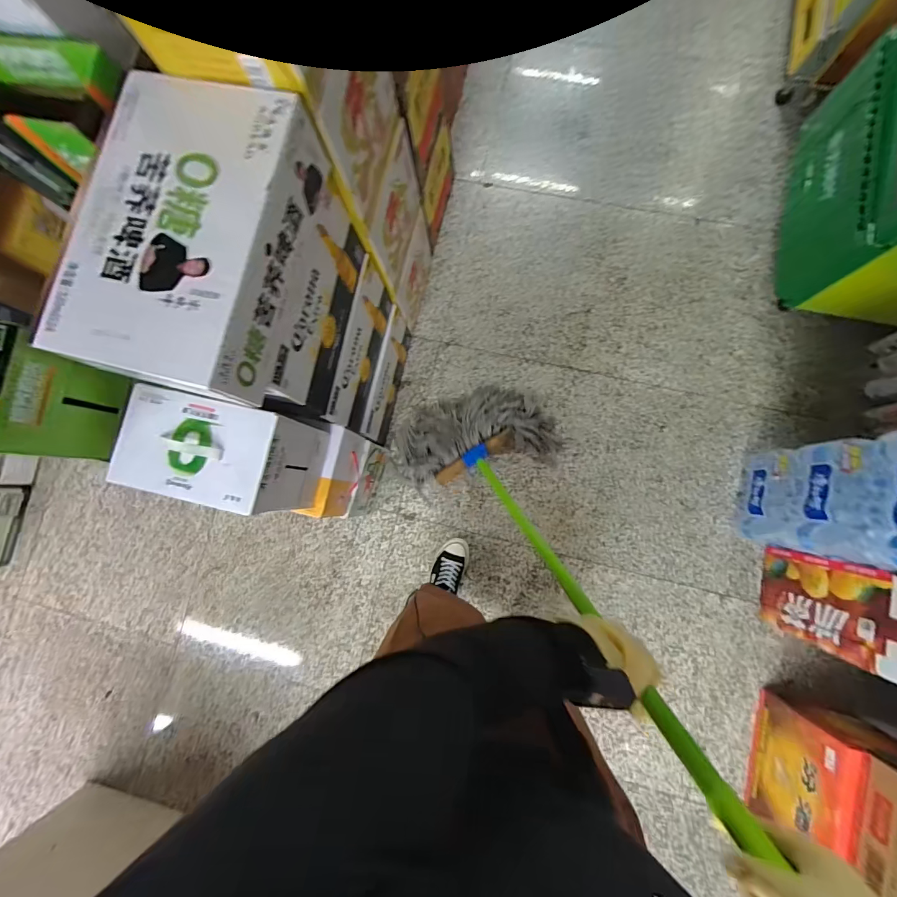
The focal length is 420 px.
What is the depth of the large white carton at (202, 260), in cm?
61.5
